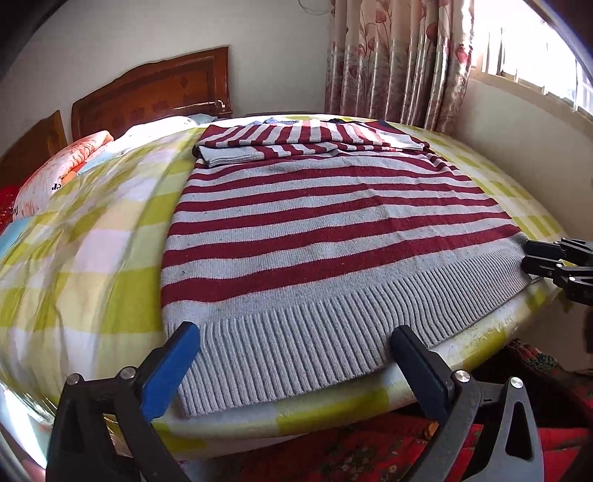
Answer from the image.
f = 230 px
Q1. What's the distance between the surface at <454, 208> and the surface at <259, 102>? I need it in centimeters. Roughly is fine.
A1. 177 centimeters.

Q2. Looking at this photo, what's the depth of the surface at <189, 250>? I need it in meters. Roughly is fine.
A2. 0.15 meters.

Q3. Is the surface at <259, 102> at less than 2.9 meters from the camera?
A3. Yep.

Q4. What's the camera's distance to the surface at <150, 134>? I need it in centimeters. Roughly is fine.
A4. 76 centimeters.

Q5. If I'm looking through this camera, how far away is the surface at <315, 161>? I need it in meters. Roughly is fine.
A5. 0.25 meters.

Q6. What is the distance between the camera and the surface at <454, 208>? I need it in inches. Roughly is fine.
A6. 8 inches.

